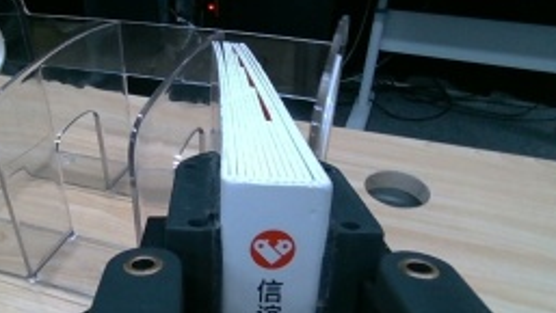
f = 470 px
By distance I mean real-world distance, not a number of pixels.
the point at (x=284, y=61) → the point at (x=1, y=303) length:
23.2 cm
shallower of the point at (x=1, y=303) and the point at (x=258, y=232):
the point at (x=258, y=232)
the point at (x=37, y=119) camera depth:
25.2 cm
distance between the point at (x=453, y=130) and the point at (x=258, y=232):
197.2 cm
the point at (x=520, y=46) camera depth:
172.1 cm
